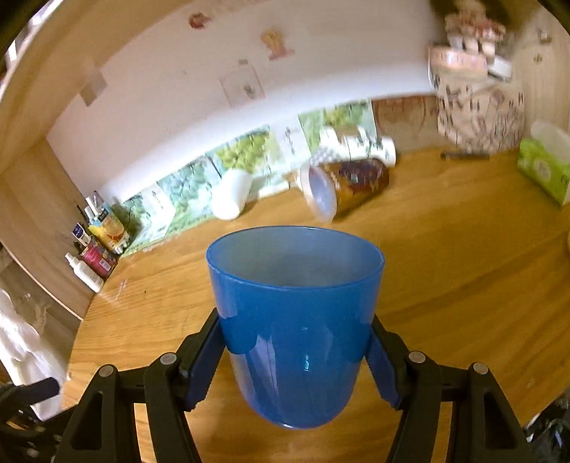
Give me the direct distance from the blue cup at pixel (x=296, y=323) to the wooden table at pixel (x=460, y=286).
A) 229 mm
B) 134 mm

A

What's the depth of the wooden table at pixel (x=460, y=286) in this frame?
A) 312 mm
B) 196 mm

B

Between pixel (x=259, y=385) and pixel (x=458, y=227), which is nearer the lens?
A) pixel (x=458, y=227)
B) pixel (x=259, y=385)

B

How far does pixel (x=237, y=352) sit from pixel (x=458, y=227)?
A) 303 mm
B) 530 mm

A

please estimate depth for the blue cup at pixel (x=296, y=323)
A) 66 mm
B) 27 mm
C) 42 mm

A

